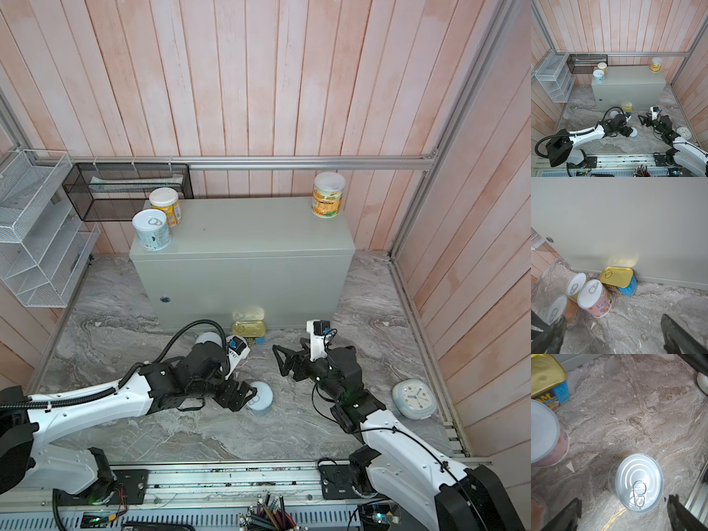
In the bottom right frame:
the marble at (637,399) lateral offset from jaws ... 3.9 cm right.
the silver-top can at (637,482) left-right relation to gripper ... Right.
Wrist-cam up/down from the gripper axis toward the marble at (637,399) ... Up.
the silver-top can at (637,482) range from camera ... 13.9 cm.
